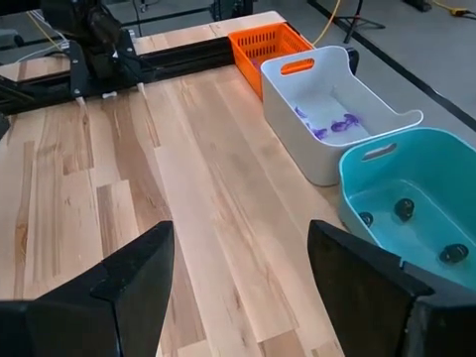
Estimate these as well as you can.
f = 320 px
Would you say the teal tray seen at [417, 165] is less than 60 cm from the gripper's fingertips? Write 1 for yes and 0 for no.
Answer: 1
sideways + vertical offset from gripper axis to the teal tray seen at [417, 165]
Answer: right: 23.4 cm and down: 6.5 cm
